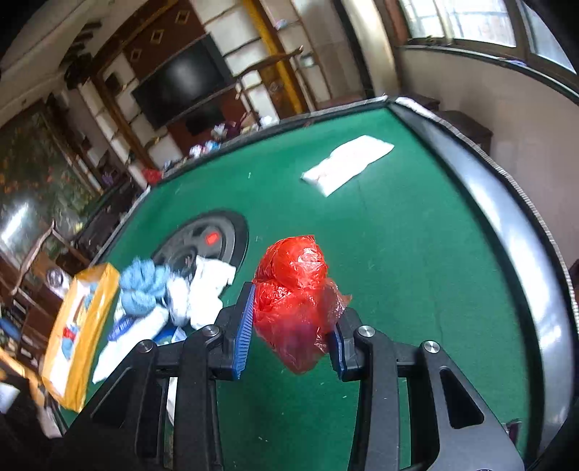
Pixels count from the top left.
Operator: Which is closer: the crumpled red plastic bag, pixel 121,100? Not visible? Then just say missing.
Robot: the crumpled red plastic bag
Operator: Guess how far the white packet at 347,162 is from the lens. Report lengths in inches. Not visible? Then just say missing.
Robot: approx. 12 inches
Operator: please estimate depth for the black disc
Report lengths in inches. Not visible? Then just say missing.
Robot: approx. 12 inches
